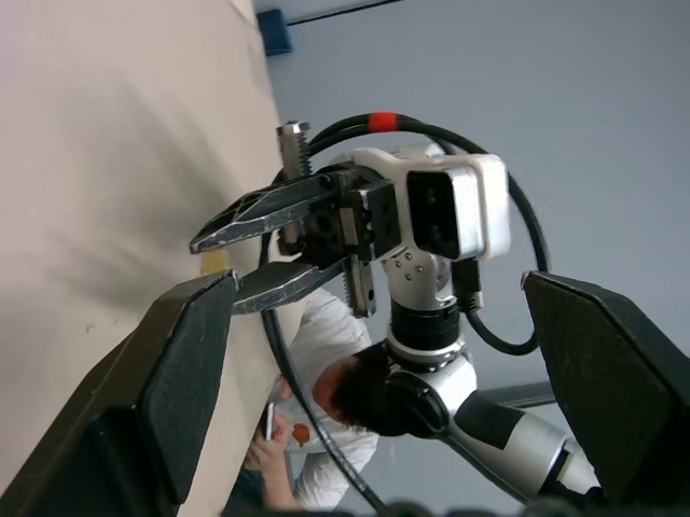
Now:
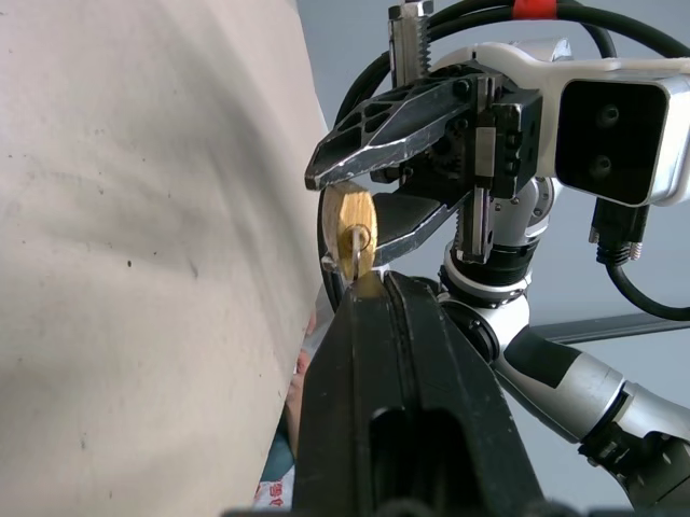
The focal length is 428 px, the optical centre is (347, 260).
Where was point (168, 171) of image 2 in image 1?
[143, 247]
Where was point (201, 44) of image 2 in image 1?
[181, 136]
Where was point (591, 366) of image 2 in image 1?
[535, 426]
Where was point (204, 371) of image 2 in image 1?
hidden
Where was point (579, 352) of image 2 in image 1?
[523, 413]
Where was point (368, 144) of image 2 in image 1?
moved
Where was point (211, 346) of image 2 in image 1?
hidden
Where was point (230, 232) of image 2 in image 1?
hidden
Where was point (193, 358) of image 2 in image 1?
hidden
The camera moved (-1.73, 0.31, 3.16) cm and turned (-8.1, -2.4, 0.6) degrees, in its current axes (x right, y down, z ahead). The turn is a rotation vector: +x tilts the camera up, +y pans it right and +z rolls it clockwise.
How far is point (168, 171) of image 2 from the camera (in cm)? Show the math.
Same point in image 1: (143, 247)
Lens distortion: small
With the camera's turn undone = (143, 247) rotated by (8.1, 2.4, -0.6) degrees = (162, 189)
Disparity in y = 189 − 171 = 18 px
Pixels from centre = 189 − 260 = -71 px
Depth = (focal length × move down − pixels from centre × move ahead) ÷ disparity = (428 × 0.31 − (-71) × 3.16) ÷ 18 = (132.68 − (-224.36)) ÷ 18 = 357.04 ÷ 18 = 19.8 cm
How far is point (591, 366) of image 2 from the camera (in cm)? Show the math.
Same point in image 1: (535, 426)
Lens distortion: small
With the camera's turn undone = (535, 426) rotated by (8.1, 2.4, -0.6) degrees = (550, 360)
Disparity in x = 550 − 591 = -41 px
Pixels from centre = 550 − 347 = 203 px
Depth = (focal length × move right − pixels from centre × move ahead) ÷ disparity = (428 × (-1.73) − 203 × 3.16) ÷ (-41) = (-740.44 − 641.48) ÷ (-41) = -1381.92 ÷ (-41) = 33.7 cm
